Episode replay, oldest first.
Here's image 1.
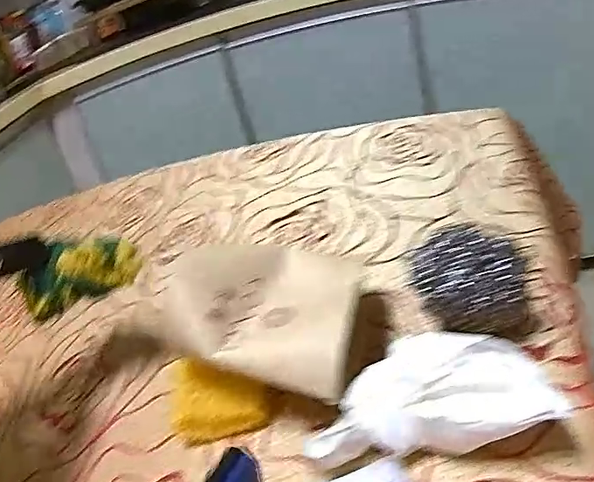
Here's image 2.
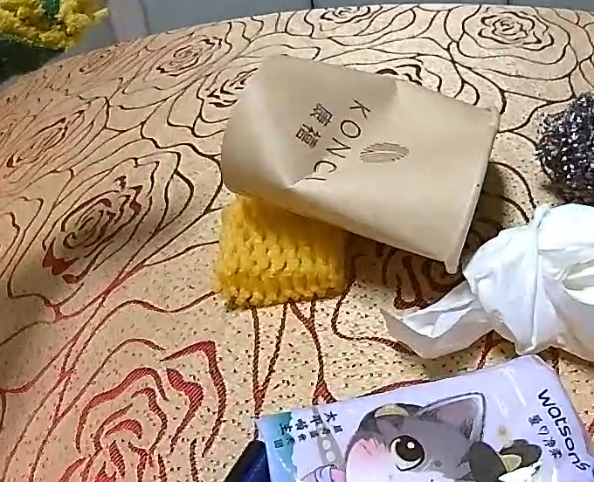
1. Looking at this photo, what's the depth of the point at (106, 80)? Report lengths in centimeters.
Around 45.4 cm.
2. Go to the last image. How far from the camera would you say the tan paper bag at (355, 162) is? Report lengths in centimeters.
16.7 cm, roughly.
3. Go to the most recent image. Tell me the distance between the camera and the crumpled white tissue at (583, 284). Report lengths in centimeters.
Depth: 13.1 cm.
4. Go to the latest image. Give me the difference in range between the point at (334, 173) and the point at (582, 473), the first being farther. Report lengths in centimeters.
The point at (334, 173) sits 7.2 cm further back.
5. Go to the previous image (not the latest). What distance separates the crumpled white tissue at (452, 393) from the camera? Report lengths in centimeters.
Roughly 18.2 cm from the viewpoint.
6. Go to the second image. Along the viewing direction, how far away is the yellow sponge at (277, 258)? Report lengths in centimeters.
18.4 cm, roughly.
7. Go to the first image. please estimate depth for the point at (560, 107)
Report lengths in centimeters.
About 98.2 cm.
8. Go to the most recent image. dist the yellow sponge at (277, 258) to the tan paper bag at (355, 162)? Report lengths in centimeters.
I'd say 4.3 cm.
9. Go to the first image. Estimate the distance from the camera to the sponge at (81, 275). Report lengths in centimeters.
It's roughly 26.0 cm from the lens.
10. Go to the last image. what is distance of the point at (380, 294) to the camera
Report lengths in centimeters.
It's about 17.9 cm away.
